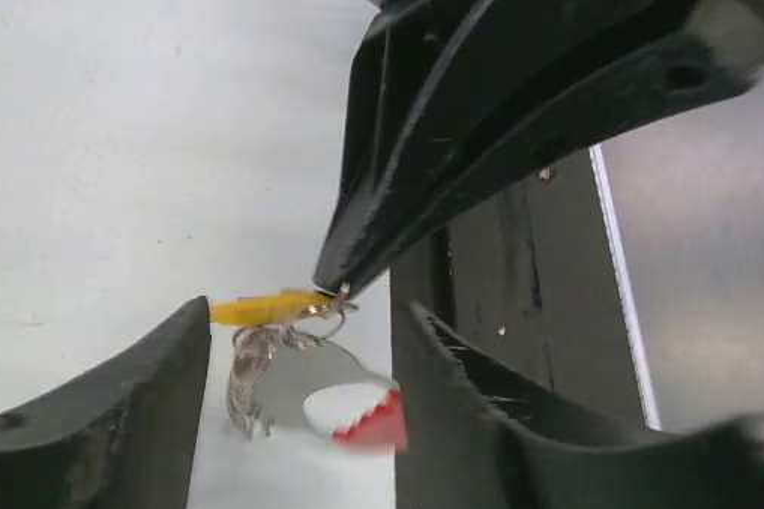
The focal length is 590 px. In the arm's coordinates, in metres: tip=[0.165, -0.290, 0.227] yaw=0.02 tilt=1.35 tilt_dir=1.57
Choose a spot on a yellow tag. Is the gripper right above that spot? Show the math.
Yellow tag: at (290, 305)
Going straight down, the gripper lands at: (277, 442)
Offset right in the image ≈ -0.001 m
Offset up in the image ≈ 0.020 m
Image right, in the arm's axes = (cos(yaw), sin(yaw)) = (cos(0.02), sin(0.02)) = (1.000, 0.020)
Image up, in the arm's axes = (-sin(yaw), cos(yaw)) = (-0.020, 1.000)
Move = offset right × image right + offset up × image up = -0.001 × (1.000, 0.020) + 0.020 × (-0.020, 1.000) = (-0.001, 0.020) m
Goal = tip + move = (0.165, -0.290) + (-0.001, 0.020) = (0.164, -0.270) m
Distance to move = √((-0.001)² + 0.020²) = 0.02002 m
Lined up (within 0.02 m)? 0.02002 ≥ 0.02, so no
